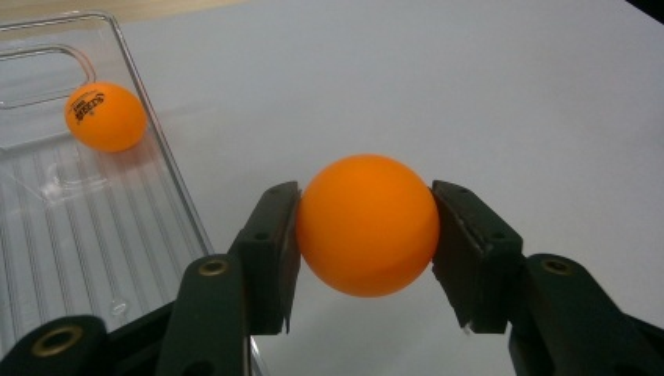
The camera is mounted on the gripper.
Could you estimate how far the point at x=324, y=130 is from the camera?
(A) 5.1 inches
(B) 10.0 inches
B
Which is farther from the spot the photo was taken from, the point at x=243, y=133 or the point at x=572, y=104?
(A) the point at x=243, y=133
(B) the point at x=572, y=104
B
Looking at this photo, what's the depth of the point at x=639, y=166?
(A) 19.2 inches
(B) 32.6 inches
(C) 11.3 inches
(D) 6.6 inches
C
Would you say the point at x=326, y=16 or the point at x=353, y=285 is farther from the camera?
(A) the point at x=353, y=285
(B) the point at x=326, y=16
B
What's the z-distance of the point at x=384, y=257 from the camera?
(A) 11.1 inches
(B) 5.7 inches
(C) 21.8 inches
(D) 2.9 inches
D
